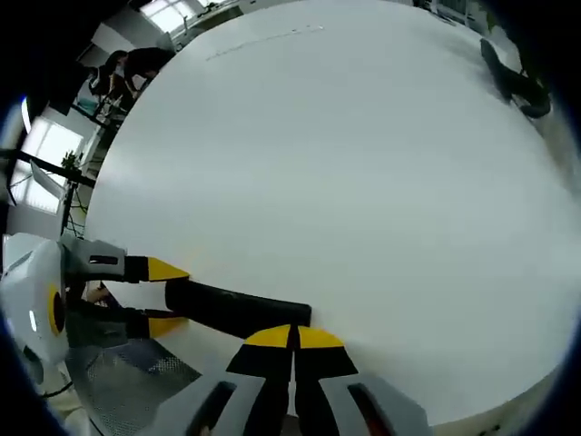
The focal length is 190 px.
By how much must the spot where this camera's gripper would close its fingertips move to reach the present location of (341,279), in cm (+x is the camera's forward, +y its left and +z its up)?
(0.8, -2.5, 2.2)

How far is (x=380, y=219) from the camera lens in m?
0.14

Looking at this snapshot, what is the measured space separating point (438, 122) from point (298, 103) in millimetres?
155

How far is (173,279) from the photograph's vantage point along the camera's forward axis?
158mm

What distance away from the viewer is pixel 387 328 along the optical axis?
0.391ft

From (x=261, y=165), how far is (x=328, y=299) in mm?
132

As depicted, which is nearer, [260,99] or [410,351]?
[410,351]

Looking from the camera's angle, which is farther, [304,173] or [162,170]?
[162,170]

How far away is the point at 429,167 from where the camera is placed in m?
0.13

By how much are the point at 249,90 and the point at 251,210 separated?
7.18 inches

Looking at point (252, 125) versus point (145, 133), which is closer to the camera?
point (252, 125)

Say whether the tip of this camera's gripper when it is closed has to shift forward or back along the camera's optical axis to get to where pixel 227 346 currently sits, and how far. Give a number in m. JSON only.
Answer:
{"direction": "forward", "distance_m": 0.023}

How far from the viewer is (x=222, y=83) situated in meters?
0.23

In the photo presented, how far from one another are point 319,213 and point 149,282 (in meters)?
0.23

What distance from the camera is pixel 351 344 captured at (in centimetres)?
12.4

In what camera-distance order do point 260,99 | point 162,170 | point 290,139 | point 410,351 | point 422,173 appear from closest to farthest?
point 410,351 → point 422,173 → point 290,139 → point 260,99 → point 162,170

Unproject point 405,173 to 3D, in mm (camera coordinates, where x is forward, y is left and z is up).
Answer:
(134, -94, 51)

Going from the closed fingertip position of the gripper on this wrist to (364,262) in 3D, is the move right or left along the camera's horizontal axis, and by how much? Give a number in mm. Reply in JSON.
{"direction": "right", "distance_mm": 42}

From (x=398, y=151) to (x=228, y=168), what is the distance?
16.6cm

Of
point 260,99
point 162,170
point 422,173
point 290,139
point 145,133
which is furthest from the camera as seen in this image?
point 145,133

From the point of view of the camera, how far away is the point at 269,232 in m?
0.16

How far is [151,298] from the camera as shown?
19.2 centimetres

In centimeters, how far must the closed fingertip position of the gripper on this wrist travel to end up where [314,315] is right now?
1.2

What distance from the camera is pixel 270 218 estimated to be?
16.1cm

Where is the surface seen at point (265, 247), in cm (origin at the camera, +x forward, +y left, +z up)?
(15.8, 2.2, -1.1)

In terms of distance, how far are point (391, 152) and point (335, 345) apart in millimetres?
153

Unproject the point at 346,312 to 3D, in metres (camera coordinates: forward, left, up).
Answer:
(0.130, -0.040, -0.059)
